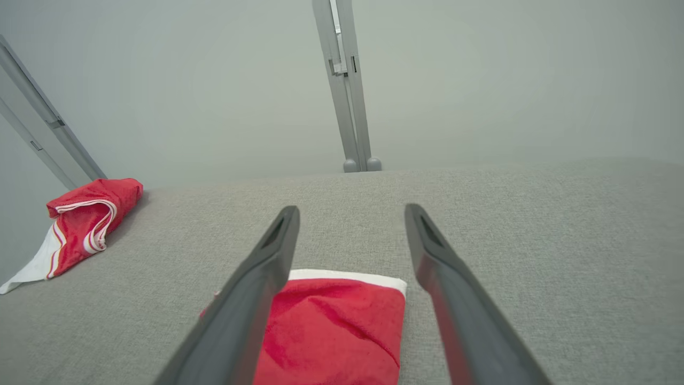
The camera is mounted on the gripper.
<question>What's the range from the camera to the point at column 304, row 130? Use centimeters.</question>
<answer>around 72.2cm</answer>
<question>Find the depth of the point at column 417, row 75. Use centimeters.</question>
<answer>around 58.8cm</answer>
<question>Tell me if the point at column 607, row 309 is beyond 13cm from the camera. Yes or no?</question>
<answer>yes</answer>
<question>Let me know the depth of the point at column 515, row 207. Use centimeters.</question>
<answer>around 30.5cm</answer>
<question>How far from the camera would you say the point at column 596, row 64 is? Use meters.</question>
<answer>around 0.509m</answer>
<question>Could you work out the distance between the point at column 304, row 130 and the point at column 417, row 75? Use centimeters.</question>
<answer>around 31.6cm</answer>
